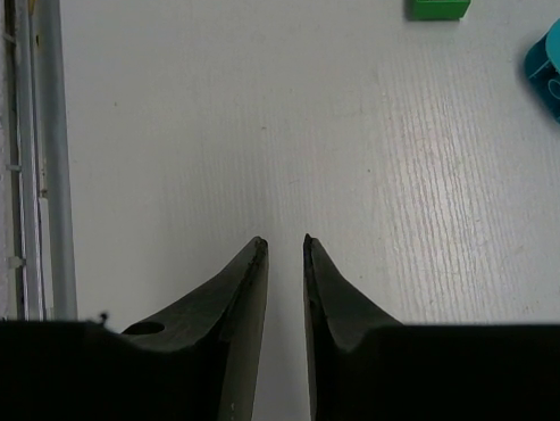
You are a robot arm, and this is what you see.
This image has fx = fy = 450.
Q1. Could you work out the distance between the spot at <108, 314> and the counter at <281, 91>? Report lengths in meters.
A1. 0.180 m

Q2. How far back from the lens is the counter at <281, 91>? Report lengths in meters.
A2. 0.285 m

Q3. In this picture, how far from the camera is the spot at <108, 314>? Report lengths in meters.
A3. 0.291 m

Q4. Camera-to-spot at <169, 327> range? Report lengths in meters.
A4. 0.077 m

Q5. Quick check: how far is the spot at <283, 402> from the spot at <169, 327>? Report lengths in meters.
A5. 0.216 m

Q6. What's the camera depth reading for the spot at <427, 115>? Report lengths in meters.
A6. 0.270 m

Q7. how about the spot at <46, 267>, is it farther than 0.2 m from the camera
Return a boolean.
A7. True

